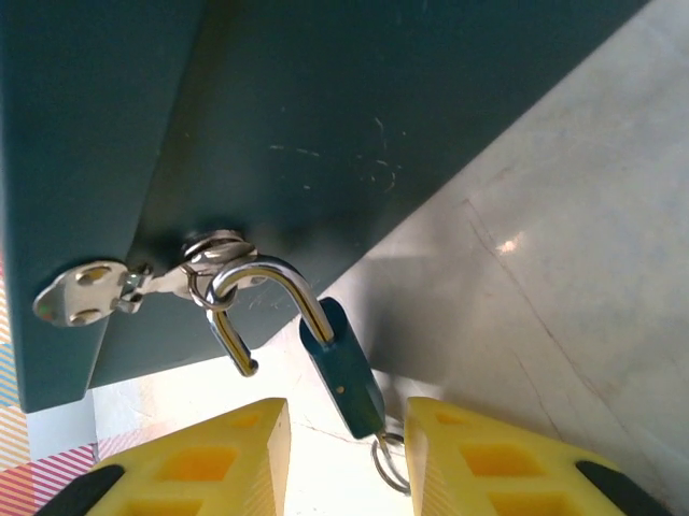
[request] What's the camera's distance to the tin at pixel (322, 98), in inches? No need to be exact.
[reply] The camera is 2 in from the tin at pixel (322, 98).
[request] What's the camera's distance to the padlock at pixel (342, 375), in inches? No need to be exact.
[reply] The camera is 4 in from the padlock at pixel (342, 375).
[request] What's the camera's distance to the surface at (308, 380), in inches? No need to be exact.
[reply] The camera is 5 in from the surface at (308, 380).
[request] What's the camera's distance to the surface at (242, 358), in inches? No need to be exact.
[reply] The camera is 3 in from the surface at (242, 358).
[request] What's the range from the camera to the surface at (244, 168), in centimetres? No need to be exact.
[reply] About 6 cm.
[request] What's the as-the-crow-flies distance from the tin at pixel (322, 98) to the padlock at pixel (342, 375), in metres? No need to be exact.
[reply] Estimated: 0.06 m.
